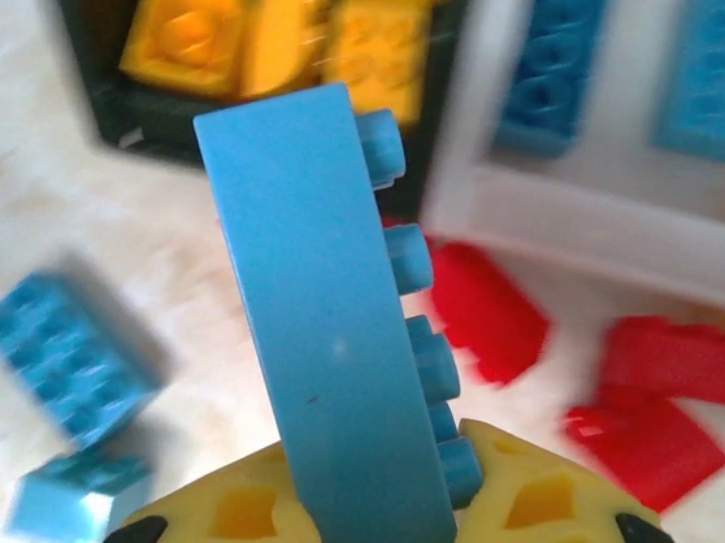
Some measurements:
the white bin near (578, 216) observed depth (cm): 15.6
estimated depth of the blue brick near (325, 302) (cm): 6.7
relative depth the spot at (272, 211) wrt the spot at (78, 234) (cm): -14.5
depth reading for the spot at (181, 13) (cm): 17.1
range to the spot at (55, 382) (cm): 18.4
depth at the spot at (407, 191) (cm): 16.1
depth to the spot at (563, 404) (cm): 18.9
